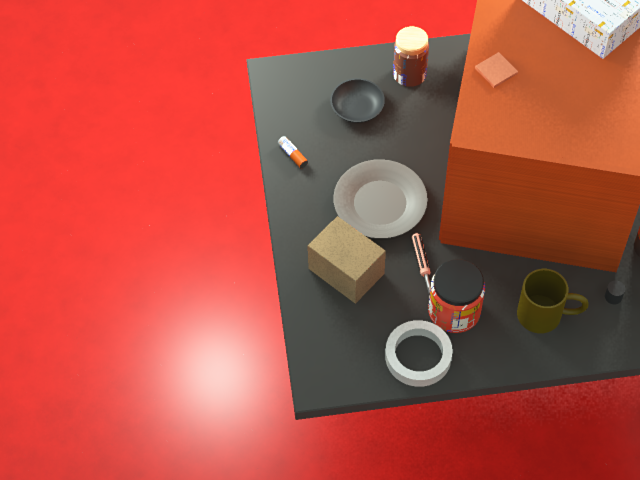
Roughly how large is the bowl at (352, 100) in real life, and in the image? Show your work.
Real size ≈ 9.5 cm
Endpoints: (330, 100), (384, 100)
Apparent size = 384 - 330 = 54 px
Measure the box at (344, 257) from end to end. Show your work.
Real size ≈ 12.3 cm
Endpoints: (317, 237), (376, 281)
Apparent size = √((376 - 317)² + (281 - 237)²) = 74 px
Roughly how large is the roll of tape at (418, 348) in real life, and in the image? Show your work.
Real size ≈ 10.9 cm
Endpoints: (418, 320), (418, 386)
Apparent size = 386 - 320 = 66 px
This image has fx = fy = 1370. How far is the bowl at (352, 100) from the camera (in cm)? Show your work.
Depth = focal length · real size / apparent size = 1370 · 9.5 / 54 = 241.0 cm
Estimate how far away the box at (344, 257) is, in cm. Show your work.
Depth = focal length · real size / apparent size = 1370 · 12.3 / 74 = 227.7 cm
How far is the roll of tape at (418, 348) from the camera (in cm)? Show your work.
Depth = focal length · real size / apparent size = 1370 · 10.9 / 66 = 226.3 cm
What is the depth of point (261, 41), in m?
3.31
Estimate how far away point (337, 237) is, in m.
2.21
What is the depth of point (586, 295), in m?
2.23
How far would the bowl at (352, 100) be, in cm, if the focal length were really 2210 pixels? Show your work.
Depth = focal length · real size / apparent size = 2210 · 9.5 / 54 = 388.8 cm
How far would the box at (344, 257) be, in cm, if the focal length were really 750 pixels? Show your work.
Depth = focal length · real size / apparent size = 750 · 12.3 / 74 = 124.7 cm
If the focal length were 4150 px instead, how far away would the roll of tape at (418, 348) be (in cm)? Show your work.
Depth = focal length · real size / apparent size = 4150 · 10.9 / 66 = 685.4 cm
